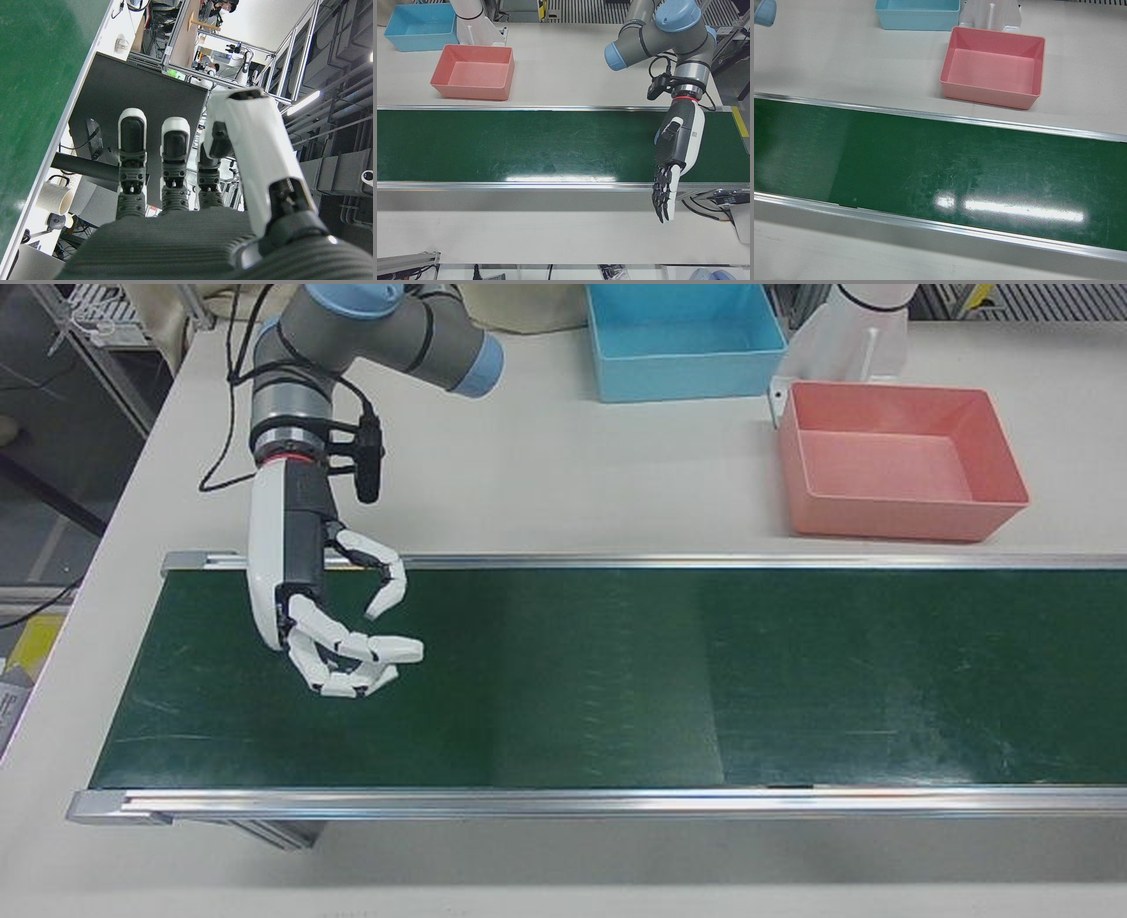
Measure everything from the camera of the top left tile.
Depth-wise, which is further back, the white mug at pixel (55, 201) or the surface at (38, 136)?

The white mug at pixel (55, 201).

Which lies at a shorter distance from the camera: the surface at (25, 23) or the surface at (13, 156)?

The surface at (25, 23).

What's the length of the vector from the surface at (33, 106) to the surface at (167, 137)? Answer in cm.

About 11.0 cm.

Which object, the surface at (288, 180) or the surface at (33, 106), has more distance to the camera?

The surface at (33, 106).

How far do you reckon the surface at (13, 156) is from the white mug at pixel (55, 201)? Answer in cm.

About 67.0 cm.

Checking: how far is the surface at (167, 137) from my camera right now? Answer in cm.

About 19.3 cm.

